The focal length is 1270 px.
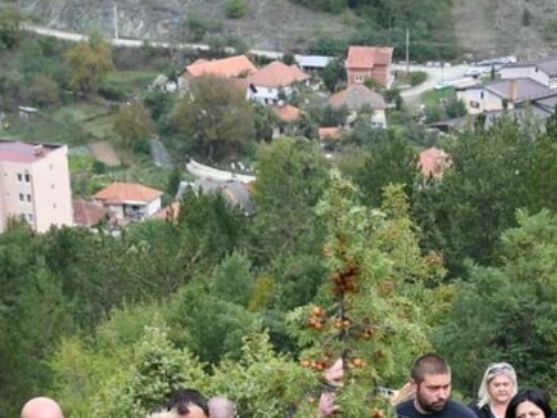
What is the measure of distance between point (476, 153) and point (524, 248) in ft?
37.7

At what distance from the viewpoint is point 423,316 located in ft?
12.9

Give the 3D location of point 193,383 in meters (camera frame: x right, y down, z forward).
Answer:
(-1.05, 2.17, 15.78)

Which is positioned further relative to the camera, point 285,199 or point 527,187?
point 285,199

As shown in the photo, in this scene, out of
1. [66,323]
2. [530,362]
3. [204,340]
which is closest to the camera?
[530,362]

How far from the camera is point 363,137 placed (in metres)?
80.0

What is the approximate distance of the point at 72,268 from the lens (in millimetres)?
46340

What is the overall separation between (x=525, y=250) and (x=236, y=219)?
77.7 feet

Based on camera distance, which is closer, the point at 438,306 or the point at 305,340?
the point at 305,340

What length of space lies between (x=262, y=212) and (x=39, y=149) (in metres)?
38.3

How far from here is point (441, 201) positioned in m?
33.3

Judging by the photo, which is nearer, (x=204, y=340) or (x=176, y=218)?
(x=204, y=340)

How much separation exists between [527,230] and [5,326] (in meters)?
16.4

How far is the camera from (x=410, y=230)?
30391 millimetres

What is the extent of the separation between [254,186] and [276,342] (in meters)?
21.9

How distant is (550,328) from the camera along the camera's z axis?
20.0 metres

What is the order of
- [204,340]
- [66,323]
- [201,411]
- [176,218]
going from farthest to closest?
[176,218] > [66,323] > [204,340] > [201,411]

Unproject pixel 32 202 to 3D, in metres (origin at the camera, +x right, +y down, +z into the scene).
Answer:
(-14.48, -0.29, 76.94)

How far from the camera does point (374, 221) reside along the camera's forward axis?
12.6ft

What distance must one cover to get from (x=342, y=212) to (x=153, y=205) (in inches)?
2836

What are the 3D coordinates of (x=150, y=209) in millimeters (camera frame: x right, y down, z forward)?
(-7401, 47, 75171)

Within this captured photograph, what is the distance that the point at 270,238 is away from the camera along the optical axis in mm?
42586

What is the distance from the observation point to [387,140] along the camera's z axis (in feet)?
124
